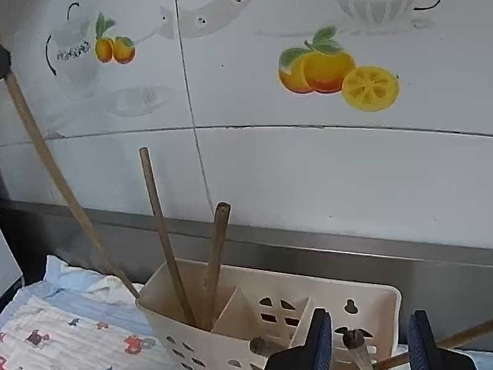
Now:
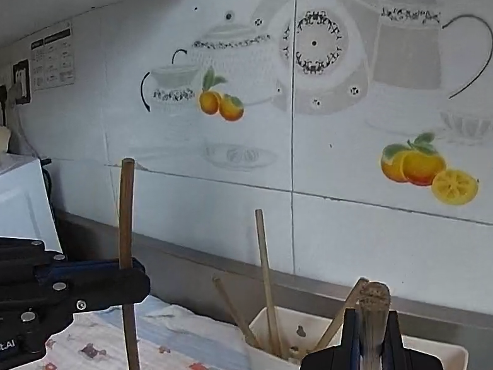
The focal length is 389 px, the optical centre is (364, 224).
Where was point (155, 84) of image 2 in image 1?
[56, 46]
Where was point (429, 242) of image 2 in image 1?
[352, 162]
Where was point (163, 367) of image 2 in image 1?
[100, 345]
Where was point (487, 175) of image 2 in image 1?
[407, 68]
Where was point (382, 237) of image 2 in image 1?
[297, 163]
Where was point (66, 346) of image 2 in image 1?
[14, 337]
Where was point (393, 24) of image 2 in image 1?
out of view
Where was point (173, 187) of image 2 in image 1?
[88, 150]
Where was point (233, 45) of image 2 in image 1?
out of view
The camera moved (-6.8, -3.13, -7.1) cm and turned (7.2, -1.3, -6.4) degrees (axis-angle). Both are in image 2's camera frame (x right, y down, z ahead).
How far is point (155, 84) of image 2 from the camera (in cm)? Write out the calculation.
In image 1: (56, 46)
Lens distortion: too large to triangulate
Depth ≈ 42.4 cm
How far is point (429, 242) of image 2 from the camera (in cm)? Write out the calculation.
In image 1: (352, 162)
Lens distortion: small
With the camera's turn undone = (352, 162) rotated by (-7.2, 1.3, 6.4) degrees = (365, 211)
Disparity in x = 365 - 429 = -64 px
Pixels from centre = 365 - 364 = 1 px
Depth = (focal length * move right - pixels from centre * move ahead) / disparity = (389 * (-6.8) - 1 * (-7.1)) / (-64) = (-2645.2 - (-7.1)) / (-64) = -2638.1 / (-64) = 41.2 cm
